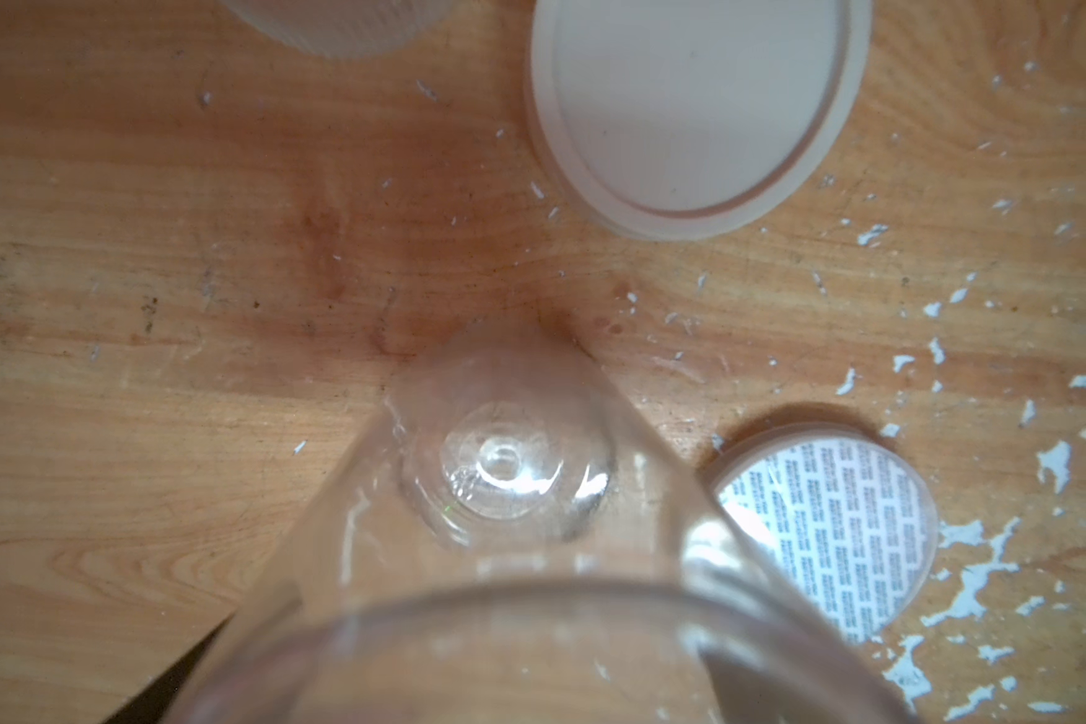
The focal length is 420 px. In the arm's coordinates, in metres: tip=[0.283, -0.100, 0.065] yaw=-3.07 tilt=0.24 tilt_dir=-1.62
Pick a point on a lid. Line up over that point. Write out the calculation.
Lid: pixel (691, 101)
Going straight down, the gripper lands at: (494, 477)
Offset right in the image ≈ 0.050 m
Offset up in the image ≈ 0.106 m
Image right, in the arm's axes = (cos(yaw), sin(yaw)) = (cos(-3.07), sin(-3.07)) = (-0.997, -0.072)
Image up, in the arm's axes = (-sin(yaw), cos(yaw)) = (0.072, -0.997)
Move = offset right × image right + offset up × image up = 0.050 × (-0.997, -0.072) + 0.106 × (0.072, -0.997) = (-0.042, -0.109) m
New position = tip + move = (0.283, -0.100) + (-0.042, -0.109) = (0.241, -0.209) m
Distance to move = √((-0.042)² + (-0.109)²) = 0.117 m
Lined up before the move (within 0.02 m)? 0.117 ≥ 0.02, so no
